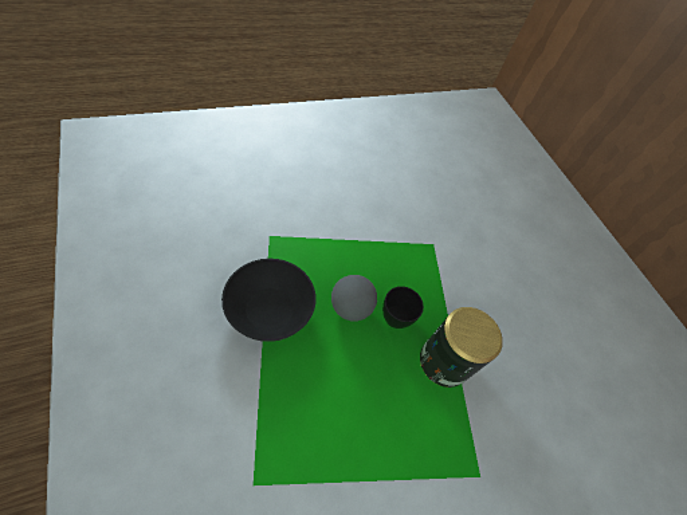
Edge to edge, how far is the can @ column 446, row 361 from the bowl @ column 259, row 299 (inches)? 6.4
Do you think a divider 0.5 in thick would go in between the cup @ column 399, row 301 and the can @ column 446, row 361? Yes.
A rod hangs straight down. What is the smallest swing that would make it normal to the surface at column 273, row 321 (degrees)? 1
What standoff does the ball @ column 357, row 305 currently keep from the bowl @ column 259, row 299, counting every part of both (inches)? 0.9
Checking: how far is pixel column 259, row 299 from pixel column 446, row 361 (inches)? 10.8
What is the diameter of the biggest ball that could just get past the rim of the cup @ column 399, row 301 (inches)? 2.1
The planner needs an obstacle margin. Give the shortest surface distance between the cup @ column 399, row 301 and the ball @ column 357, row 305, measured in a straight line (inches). 0.4
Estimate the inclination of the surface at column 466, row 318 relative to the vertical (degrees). 90
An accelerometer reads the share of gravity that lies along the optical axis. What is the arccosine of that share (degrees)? 34
